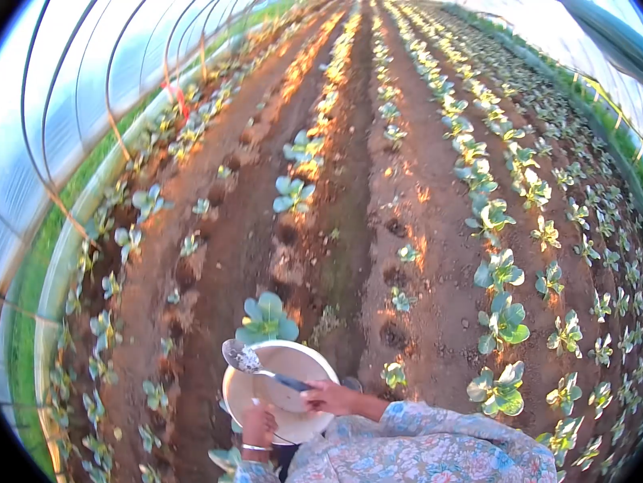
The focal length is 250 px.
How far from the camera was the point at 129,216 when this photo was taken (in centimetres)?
174.9

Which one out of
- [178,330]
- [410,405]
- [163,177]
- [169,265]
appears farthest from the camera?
[163,177]

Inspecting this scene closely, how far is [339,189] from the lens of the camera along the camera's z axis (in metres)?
1.84

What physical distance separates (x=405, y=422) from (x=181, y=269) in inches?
61.64

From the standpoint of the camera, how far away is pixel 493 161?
1.92 metres

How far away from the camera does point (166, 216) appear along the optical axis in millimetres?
1723

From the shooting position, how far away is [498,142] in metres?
1.85

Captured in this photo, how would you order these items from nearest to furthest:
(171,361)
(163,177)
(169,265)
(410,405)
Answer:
(410,405), (171,361), (169,265), (163,177)

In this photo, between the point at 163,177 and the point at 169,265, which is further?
the point at 163,177

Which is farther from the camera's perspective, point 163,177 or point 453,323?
point 163,177

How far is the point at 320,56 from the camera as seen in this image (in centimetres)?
276.3

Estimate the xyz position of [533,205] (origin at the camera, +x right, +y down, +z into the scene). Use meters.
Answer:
(1.702, -0.263, 1.418)

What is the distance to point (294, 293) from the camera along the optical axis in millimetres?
1416

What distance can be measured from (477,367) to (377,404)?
1140 millimetres

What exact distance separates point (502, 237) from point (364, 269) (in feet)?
3.63

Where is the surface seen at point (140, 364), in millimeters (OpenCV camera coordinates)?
(-1186, 817, 1137)

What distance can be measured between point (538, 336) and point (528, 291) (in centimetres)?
34.1

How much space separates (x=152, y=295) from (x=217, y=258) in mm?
601

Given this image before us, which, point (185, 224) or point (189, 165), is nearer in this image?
point (185, 224)

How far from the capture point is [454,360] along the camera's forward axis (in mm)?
1169

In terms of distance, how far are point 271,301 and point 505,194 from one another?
2.07 metres

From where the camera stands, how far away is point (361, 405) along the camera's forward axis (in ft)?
1.29

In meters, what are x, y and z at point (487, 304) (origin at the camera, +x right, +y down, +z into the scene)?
(1.032, 0.406, 1.250)
